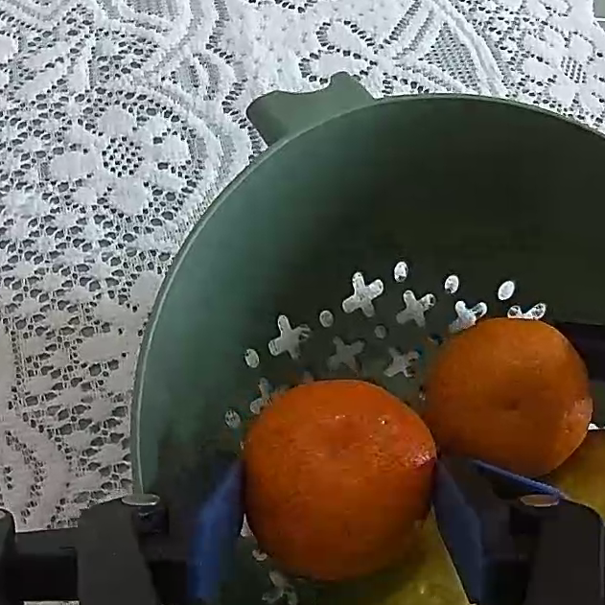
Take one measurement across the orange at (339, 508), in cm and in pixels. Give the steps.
Real span ≈ 4.3 cm
Opposite edges: (339, 381), (339, 581)
Span in the image = 581 - 381 = 200 px
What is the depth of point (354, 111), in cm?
18.5
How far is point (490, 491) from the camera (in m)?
0.12
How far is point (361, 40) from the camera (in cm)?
31.0
